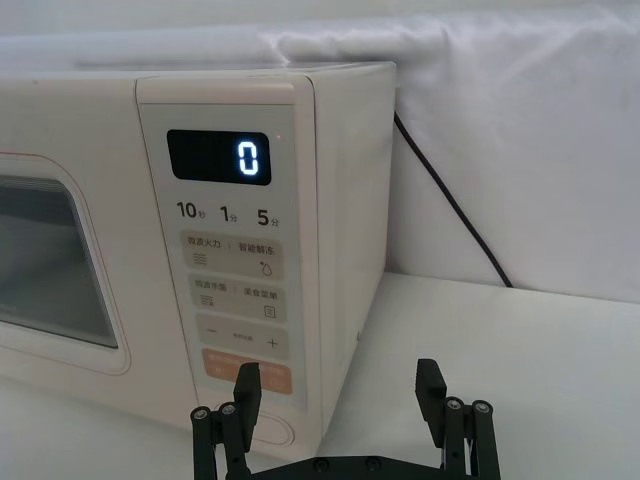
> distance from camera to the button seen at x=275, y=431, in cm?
roughly 25.4 cm
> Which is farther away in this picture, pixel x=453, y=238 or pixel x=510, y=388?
pixel x=453, y=238
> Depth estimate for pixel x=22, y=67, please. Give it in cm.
roughly 57.0 cm
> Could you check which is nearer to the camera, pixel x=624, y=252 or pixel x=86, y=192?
pixel x=86, y=192
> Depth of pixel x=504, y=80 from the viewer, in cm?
roughly 38.4 cm
